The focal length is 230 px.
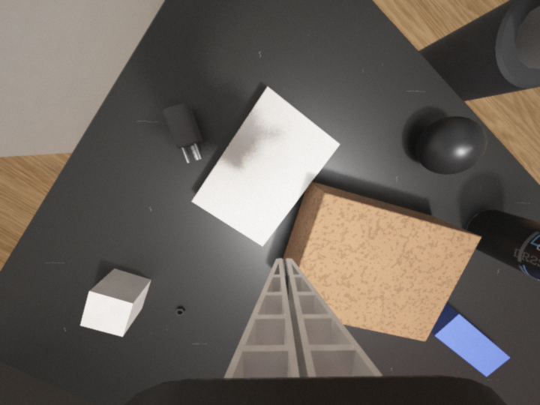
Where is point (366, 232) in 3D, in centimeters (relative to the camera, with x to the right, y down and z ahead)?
(8.8, 2.7, 21.4)

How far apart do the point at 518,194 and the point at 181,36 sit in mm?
419

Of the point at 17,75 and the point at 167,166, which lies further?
the point at 17,75

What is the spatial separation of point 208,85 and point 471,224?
340 mm

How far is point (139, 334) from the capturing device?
0.305 m

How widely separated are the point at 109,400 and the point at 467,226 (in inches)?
20.84

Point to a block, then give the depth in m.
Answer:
(468, 341), 0.309 m

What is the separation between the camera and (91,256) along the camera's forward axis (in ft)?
0.900

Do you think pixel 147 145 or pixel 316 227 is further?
pixel 147 145

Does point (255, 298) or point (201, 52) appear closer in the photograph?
point (201, 52)

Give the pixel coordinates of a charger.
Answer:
(184, 129)

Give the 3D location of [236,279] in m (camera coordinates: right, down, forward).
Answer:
(-0.042, 0.096, 0.293)

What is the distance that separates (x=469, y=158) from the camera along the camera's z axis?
21.4 cm

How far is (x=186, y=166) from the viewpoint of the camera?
0.255m

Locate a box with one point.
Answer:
(265,168)

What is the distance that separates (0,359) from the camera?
30.2cm

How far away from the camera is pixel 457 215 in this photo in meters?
0.288

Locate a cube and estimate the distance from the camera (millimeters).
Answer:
[115, 302], 242 millimeters

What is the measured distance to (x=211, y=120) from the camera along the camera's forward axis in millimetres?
244

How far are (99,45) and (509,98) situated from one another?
5.380 ft

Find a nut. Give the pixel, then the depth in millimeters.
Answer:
[180, 313], 297 millimeters

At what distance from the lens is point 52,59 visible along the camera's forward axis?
54.9 centimetres
